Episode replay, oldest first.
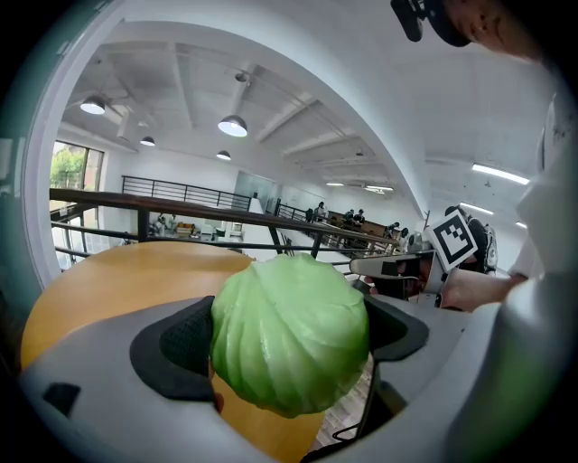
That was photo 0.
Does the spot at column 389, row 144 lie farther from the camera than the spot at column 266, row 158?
no
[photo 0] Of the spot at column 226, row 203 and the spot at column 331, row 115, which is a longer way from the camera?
the spot at column 226, row 203
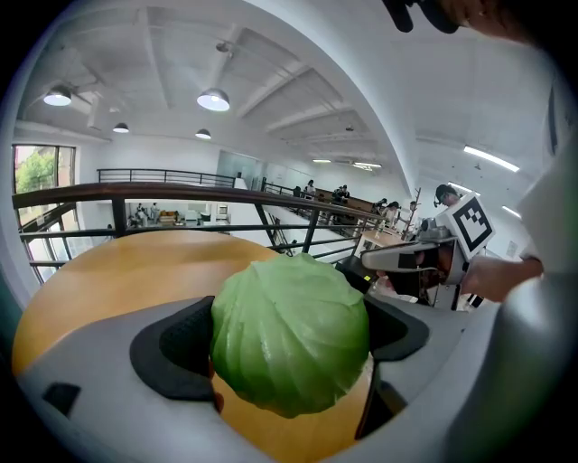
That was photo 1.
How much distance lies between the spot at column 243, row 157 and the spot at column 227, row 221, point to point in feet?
around 10.6 ft
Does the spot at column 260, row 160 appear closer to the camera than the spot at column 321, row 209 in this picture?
no
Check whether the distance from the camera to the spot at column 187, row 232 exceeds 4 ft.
no
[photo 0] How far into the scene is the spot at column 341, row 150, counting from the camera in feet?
around 14.6 ft
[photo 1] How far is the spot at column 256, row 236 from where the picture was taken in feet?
around 13.2 ft
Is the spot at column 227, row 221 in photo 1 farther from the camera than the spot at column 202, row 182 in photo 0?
yes
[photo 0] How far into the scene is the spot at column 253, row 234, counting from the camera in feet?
around 17.5 ft
